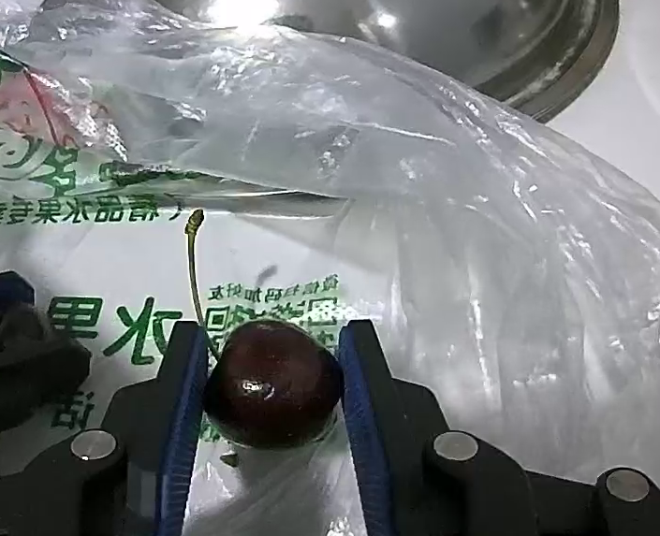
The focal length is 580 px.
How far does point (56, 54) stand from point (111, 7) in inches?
0.94

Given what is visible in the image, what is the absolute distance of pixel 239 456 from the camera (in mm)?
139

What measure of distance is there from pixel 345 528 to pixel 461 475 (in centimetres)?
6.0

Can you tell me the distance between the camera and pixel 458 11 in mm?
193

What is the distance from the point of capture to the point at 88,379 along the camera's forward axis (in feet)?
0.51

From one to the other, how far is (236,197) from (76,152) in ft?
0.19

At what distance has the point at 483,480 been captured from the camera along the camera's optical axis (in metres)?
0.07

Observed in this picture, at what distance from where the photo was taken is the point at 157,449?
3.19 inches

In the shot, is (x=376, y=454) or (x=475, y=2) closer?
(x=376, y=454)

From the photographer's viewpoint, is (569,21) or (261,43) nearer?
(261,43)

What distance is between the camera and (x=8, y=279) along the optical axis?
0.499 ft

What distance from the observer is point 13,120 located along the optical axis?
18.3 cm

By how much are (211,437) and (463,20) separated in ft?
0.54

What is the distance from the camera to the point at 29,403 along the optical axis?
0.422 ft

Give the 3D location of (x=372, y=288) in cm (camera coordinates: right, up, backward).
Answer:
(1.2, -0.6, -15.8)

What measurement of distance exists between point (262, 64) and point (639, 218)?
0.09 meters

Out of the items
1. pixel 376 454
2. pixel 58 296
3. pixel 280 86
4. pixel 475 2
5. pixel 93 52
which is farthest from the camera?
pixel 475 2

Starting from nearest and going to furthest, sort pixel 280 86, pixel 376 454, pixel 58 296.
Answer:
pixel 376 454, pixel 280 86, pixel 58 296

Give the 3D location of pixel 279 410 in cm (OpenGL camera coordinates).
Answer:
(-1.0, -2.8, -11.1)

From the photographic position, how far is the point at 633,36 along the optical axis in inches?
8.35

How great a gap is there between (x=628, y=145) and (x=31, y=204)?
0.722 feet

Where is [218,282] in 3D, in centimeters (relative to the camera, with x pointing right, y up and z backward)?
(-3.3, -0.4, -16.9)

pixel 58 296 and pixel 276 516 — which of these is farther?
pixel 58 296
